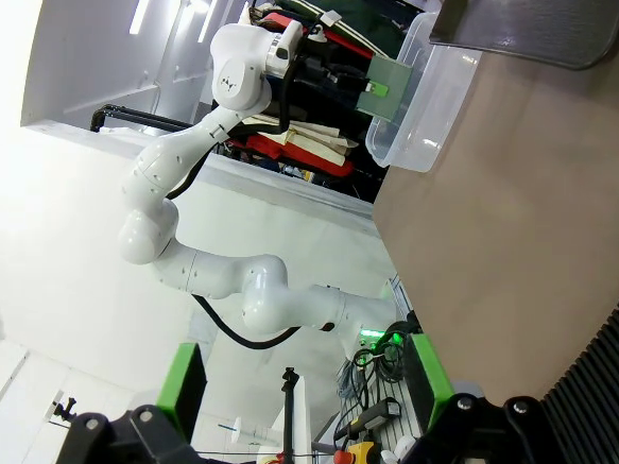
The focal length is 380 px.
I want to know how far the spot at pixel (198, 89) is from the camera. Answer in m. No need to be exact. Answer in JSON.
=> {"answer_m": 5.45}
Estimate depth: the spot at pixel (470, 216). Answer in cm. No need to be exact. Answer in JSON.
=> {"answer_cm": 55}
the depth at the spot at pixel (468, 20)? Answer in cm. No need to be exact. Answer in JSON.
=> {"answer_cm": 46}
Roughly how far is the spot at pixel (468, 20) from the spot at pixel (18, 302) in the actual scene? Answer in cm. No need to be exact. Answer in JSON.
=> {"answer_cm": 293}
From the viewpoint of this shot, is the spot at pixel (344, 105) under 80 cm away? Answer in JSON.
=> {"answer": false}
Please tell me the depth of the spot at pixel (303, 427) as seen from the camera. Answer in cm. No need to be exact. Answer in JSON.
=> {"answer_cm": 109}
